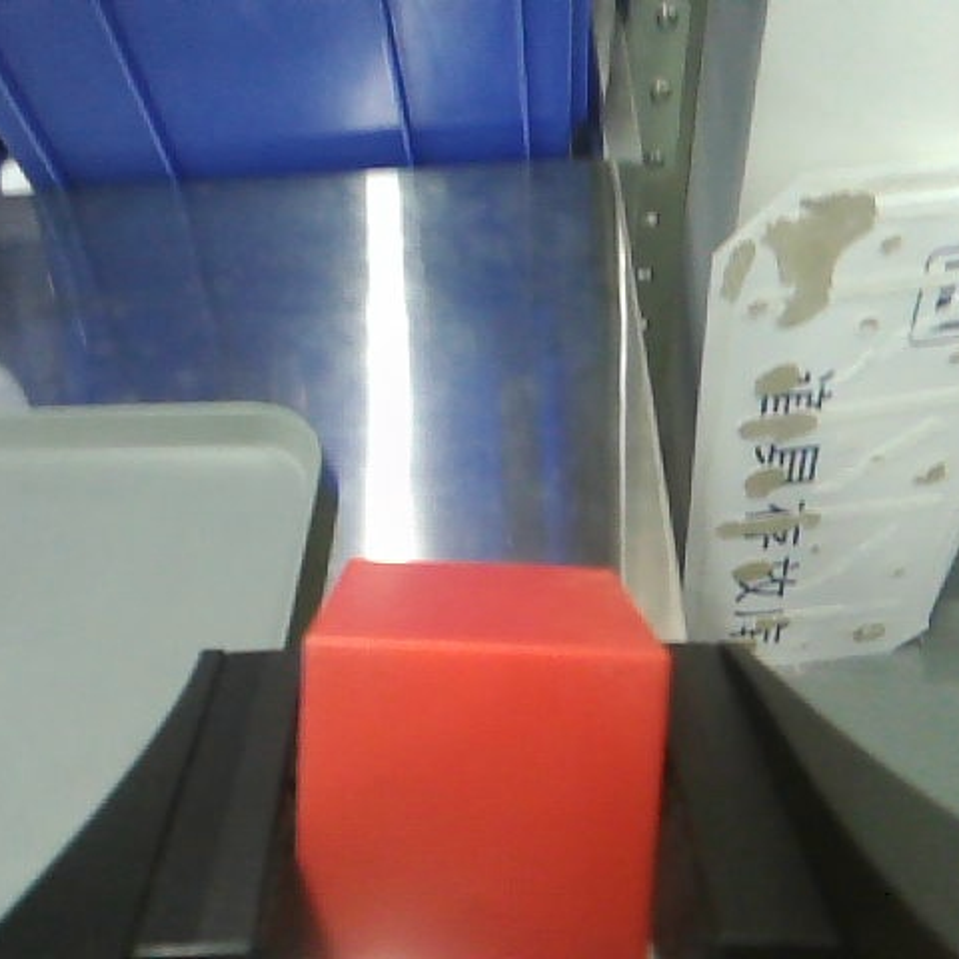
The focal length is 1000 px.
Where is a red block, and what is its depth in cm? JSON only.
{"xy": [482, 760], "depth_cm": 8.6}
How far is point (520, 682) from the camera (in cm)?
8.7
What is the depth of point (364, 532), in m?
0.37
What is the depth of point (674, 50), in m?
0.62
